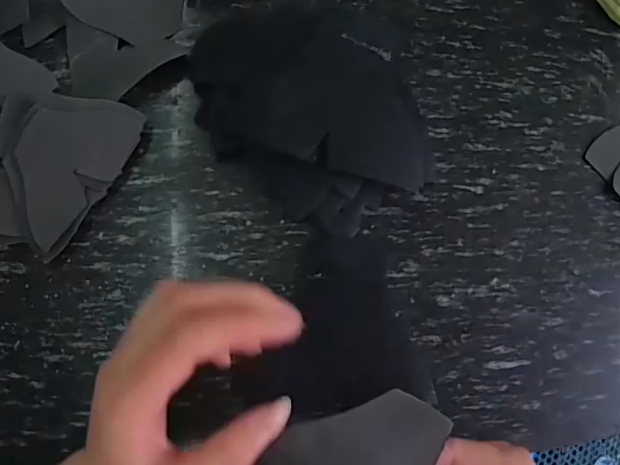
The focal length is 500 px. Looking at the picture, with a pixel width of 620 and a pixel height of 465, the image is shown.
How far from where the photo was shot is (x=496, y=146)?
1.061ft

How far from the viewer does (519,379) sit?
30.2cm

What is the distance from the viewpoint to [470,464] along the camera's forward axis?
0.700 ft

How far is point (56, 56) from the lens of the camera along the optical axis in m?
0.32

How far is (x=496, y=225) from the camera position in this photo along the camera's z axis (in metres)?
0.32

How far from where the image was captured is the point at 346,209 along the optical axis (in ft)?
0.99

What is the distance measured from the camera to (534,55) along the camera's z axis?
336 mm

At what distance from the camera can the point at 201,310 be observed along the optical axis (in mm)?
183

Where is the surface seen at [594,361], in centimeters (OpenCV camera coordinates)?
(20.1, 8.7, 30.3)

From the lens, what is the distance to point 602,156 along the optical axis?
1.068ft
